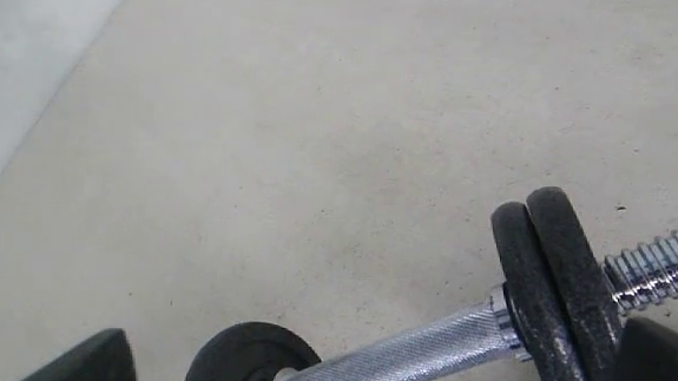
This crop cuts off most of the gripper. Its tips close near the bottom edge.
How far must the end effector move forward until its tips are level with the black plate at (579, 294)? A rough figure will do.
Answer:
4 centimetres
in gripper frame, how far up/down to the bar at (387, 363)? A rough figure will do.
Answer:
down: 5 centimetres
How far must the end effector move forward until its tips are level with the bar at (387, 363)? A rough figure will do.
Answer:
8 centimetres
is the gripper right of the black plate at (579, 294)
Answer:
no
